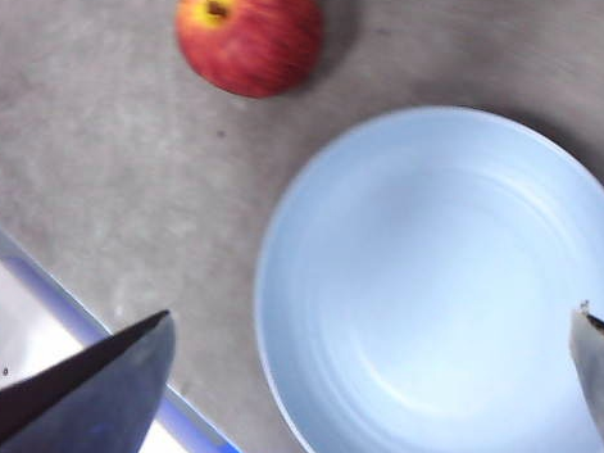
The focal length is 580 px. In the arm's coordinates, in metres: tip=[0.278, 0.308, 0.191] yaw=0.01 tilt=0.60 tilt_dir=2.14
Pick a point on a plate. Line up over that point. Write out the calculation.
Plate: at (459, 311)
Going straight down, the gripper lands at: (494, 309)
Gap right in the picture ≈ -0.018 m
Gap up in the picture ≈ -0.001 m
Picture right, in the arm's axes = (cos(yaw), sin(yaw)) = (cos(0.01), sin(0.01)) = (1.000, 0.010)
Picture up, in the arm's axes = (-sin(yaw), cos(yaw)) = (-0.010, 1.000)
Move = gap right × picture right + gap up × picture up = -0.018 × (1.000, 0.010) + (-0.001) × (-0.010, 1.000) = (-0.018, -0.001) m
New position = tip + move = (0.278, 0.308) + (-0.018, -0.001) = (0.260, 0.307) m
Length of the move = √((-0.018)² + (-0.001)²) = 0.018 m
Lined up before the move (within 0.02 m)? 0.018 < 0.02, so yes
